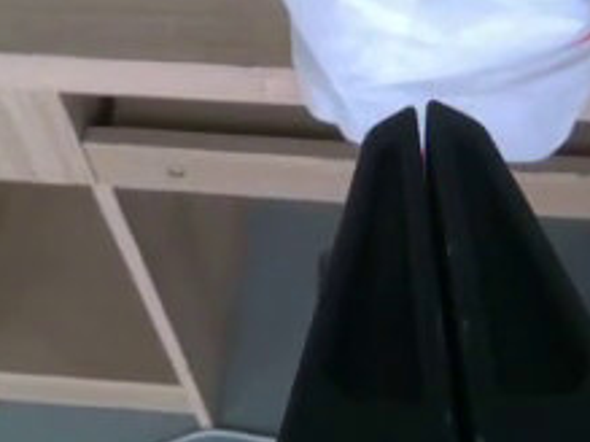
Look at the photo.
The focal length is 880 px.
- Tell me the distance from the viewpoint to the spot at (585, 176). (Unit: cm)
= 54
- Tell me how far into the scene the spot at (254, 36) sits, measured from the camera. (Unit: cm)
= 47
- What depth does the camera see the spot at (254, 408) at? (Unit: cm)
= 111
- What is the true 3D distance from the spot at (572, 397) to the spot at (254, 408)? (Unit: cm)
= 106
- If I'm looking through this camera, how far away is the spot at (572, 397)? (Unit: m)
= 0.07
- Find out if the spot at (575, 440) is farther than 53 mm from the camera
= yes
